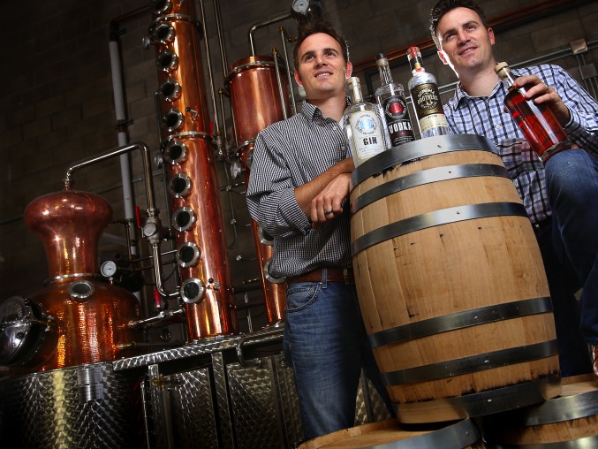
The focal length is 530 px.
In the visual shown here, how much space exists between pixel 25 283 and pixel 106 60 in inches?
89.4

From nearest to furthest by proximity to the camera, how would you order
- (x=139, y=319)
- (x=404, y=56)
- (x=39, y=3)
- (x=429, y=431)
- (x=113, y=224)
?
(x=429, y=431) < (x=139, y=319) < (x=404, y=56) < (x=113, y=224) < (x=39, y=3)

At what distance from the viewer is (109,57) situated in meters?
5.21

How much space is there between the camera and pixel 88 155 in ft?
16.4

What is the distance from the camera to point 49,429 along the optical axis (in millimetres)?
2891

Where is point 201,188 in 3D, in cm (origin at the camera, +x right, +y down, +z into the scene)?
(-59, -22, 323)

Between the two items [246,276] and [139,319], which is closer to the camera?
[139,319]

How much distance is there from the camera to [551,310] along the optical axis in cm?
114

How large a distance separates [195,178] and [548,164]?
2.31 metres

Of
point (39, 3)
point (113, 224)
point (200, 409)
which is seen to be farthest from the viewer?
point (39, 3)

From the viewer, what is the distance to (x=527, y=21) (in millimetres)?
3757

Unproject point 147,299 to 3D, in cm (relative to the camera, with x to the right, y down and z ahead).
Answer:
(-126, 62, 446)

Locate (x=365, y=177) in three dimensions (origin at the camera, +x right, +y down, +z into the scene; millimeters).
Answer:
(158, -112, 1248)

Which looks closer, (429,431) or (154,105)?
(429,431)

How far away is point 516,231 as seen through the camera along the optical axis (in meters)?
1.12

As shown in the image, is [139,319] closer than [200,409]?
No

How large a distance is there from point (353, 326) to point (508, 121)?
2.78 ft

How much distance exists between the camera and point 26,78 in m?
5.65

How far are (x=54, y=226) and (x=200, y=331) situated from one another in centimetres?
113

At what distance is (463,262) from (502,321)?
141 millimetres

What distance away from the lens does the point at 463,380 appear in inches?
41.4

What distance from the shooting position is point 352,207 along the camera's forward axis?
130 cm

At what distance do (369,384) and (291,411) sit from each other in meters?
0.42
